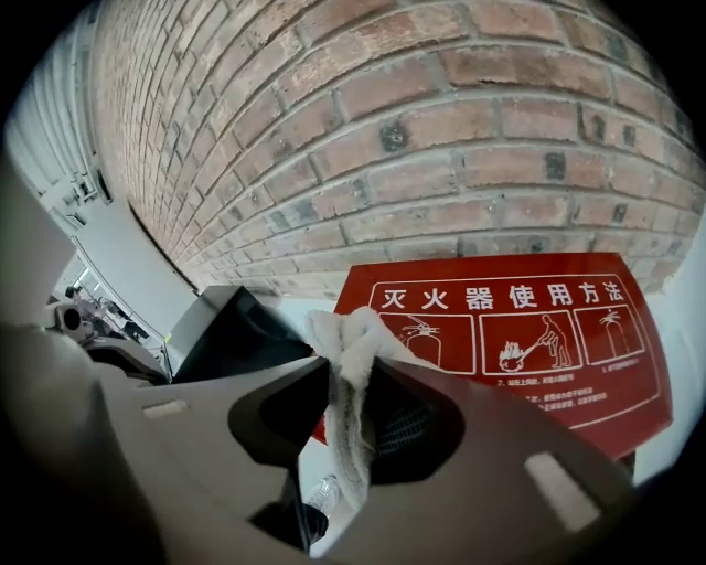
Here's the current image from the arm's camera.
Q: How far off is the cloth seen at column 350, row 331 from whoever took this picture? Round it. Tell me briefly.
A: Approximately 10 centimetres.
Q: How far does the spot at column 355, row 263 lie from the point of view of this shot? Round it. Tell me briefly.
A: It's 35 centimetres away.
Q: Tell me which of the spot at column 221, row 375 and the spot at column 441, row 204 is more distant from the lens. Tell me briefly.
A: The spot at column 221, row 375, I'd say.
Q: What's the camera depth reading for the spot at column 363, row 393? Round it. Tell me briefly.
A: Estimated at 9 centimetres.
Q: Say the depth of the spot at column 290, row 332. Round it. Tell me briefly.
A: That's 67 centimetres.
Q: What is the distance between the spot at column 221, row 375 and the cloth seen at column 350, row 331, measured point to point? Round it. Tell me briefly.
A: About 56 centimetres, straight-line.
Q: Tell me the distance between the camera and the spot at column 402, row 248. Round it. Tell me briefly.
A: Estimated at 28 centimetres.
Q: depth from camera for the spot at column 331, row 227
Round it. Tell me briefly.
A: Approximately 30 centimetres.
